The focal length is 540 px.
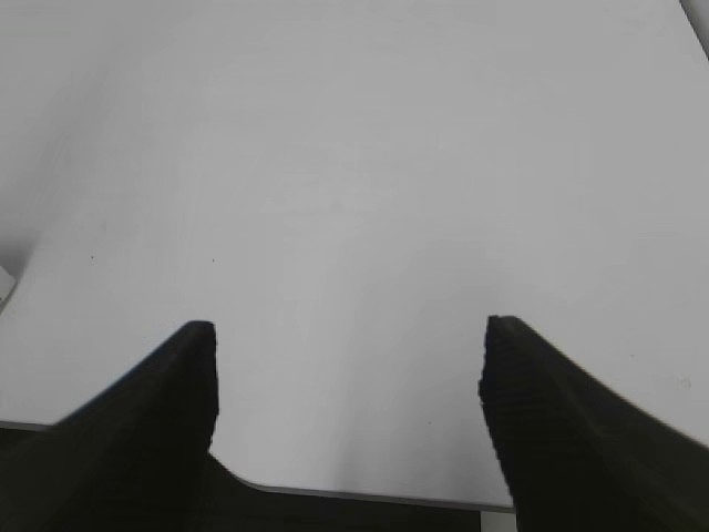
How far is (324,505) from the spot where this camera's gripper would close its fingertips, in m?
0.238

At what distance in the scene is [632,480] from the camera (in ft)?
0.209

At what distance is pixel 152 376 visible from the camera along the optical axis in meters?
0.092

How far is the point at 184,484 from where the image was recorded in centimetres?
10.1

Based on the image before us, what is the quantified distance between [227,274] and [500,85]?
317 mm

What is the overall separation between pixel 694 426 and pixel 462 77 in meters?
0.357

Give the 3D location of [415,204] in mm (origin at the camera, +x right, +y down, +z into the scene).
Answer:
(48, -34, 447)

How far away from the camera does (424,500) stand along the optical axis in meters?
0.320

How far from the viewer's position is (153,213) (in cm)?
45.0

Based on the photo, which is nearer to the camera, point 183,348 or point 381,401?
point 183,348

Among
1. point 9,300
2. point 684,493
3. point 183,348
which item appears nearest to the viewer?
point 684,493

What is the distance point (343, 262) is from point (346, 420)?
121 millimetres

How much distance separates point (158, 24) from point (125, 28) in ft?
0.118

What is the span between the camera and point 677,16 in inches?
23.17

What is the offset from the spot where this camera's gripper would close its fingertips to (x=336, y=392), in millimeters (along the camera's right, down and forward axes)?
(-13, 71, 236)

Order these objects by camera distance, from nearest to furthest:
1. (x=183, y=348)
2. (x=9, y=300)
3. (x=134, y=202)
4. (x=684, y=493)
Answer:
(x=684, y=493) < (x=183, y=348) < (x=9, y=300) < (x=134, y=202)

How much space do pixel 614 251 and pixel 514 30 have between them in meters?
0.287

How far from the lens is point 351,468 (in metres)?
0.330

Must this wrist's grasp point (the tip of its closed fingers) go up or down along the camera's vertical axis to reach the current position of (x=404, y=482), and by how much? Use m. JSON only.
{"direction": "down", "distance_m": 0.116}

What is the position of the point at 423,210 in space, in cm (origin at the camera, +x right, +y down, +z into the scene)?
(5.4, -2.9, 44.4)

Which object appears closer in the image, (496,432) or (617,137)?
(496,432)

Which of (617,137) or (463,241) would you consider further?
(617,137)

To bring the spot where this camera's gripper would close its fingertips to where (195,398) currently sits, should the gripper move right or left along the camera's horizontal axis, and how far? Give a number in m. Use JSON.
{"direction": "left", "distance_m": 0.030}

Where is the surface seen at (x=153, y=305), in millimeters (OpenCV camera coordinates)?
(-149, 44, 399)

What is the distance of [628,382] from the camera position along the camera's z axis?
35.6cm

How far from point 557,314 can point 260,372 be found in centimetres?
21.1

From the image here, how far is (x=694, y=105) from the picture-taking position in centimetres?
50.5
